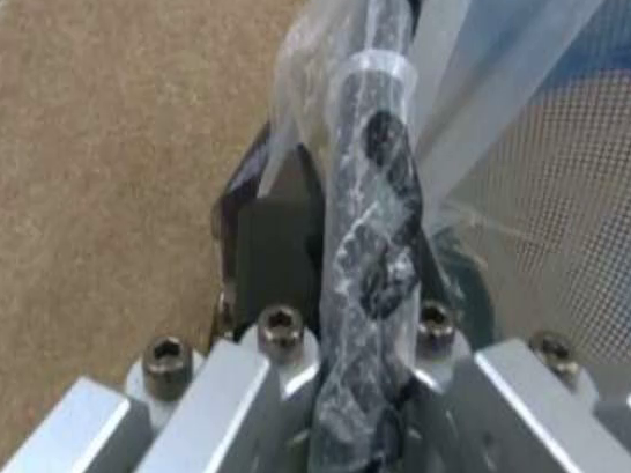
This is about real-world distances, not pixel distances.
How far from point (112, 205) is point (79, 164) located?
36 mm

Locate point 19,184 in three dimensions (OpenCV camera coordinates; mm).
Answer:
(-221, -29, 402)

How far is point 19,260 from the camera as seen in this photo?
39.0cm

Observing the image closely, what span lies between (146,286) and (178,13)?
7.27 inches

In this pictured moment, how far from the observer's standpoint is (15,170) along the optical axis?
40.3cm

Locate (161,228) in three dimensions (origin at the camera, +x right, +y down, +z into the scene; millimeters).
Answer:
(-119, -5, 429)

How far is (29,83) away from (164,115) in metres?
0.107

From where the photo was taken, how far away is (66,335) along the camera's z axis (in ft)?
1.278

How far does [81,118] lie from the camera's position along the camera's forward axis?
42.9 centimetres

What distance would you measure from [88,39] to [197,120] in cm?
10.3

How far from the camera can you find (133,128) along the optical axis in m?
0.441

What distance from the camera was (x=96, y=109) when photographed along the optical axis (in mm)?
434

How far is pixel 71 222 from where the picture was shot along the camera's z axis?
408 mm

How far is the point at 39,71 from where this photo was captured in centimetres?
42.7

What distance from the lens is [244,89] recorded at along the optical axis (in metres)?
0.479

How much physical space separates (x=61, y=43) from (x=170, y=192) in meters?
0.130

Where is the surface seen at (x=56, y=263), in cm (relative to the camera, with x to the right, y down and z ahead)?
(-18.9, 1.5, 39.8)
